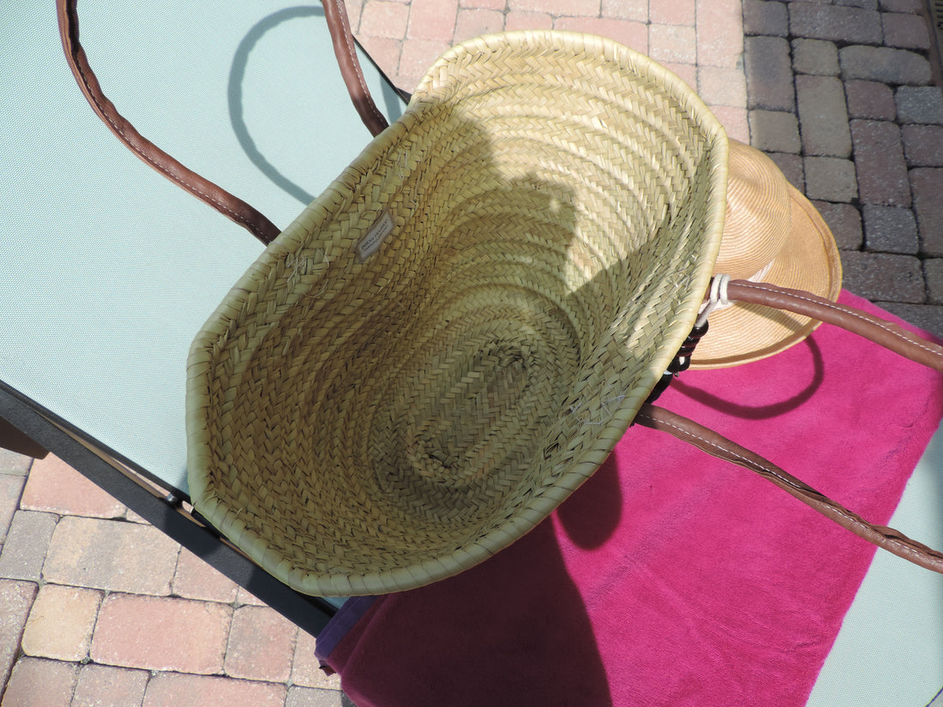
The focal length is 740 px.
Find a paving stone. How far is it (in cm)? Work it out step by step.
Pixel: (162, 633)
Edge pixels: (96, 630), (226, 638)
Apparent span = √((226 - 96)² + (638 - 630)²) = 130 px
True span ≈ 18.0 cm
Distance = focal length × true span / apparent span = 740 × 18.0 / 130 = 102.5 cm
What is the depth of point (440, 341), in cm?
94.0
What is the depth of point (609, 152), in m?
0.821
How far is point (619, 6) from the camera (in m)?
1.403
